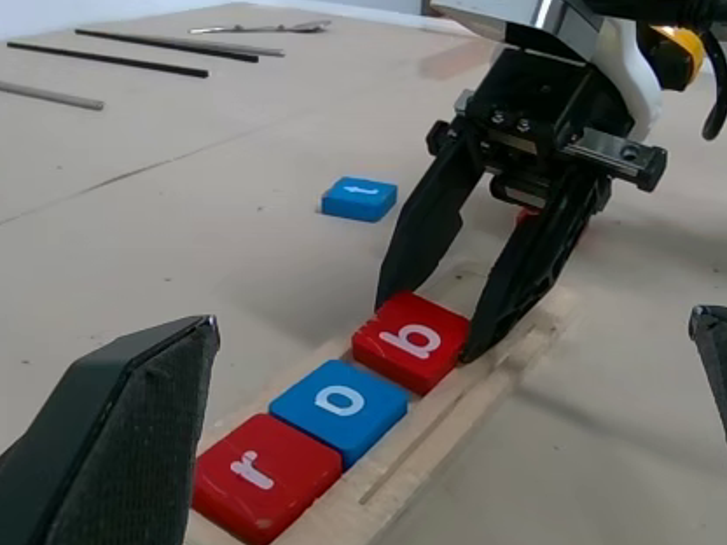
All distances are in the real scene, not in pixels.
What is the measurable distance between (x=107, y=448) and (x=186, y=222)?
0.863 feet

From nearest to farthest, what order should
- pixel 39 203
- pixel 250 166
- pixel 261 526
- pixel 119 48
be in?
1. pixel 261 526
2. pixel 39 203
3. pixel 250 166
4. pixel 119 48

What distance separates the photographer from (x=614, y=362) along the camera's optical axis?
230 millimetres

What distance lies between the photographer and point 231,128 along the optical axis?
449 mm

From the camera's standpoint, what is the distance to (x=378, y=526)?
16.4 cm

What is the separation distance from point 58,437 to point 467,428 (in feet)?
0.477

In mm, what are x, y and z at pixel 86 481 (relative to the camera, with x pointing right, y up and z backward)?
(-26, -20, -64)

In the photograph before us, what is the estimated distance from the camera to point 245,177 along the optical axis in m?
0.373

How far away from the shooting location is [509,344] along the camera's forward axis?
231 millimetres

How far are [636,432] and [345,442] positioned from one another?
0.089m

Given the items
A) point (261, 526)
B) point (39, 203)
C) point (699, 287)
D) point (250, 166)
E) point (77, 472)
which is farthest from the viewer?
point (250, 166)

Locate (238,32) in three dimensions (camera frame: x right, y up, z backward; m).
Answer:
(-0.131, 0.253, -0.741)

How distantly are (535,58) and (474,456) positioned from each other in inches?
5.23

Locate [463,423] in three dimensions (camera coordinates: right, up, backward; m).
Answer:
(0.030, -0.044, -0.198)

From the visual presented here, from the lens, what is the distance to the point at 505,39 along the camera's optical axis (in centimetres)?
21.4

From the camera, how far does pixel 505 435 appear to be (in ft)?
0.645

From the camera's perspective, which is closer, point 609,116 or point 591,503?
point 591,503

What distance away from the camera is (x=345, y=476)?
0.174 meters

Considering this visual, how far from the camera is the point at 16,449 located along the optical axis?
0.067m

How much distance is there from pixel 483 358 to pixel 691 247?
0.493 feet

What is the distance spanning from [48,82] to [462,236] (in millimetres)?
393

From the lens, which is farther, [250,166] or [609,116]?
[250,166]
